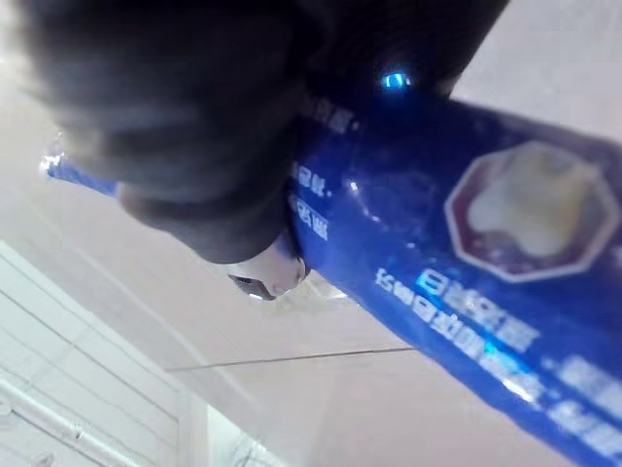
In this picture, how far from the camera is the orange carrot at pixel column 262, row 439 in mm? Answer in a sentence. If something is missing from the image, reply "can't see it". can't see it
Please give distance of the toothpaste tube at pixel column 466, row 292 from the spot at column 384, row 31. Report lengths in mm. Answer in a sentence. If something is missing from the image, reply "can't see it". I'd say 56 mm.
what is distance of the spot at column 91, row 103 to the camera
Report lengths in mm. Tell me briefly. About 51 mm from the camera.
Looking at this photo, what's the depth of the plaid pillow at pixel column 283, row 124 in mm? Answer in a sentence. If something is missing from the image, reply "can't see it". can't see it
